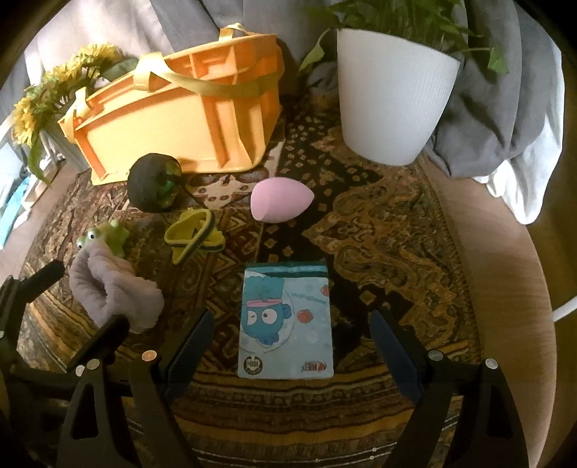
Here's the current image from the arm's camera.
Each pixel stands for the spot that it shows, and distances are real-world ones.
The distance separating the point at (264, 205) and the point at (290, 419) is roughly 6.2 inches.
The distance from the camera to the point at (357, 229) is 7.3 inches.
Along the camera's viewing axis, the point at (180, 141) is 7.9 inches out.
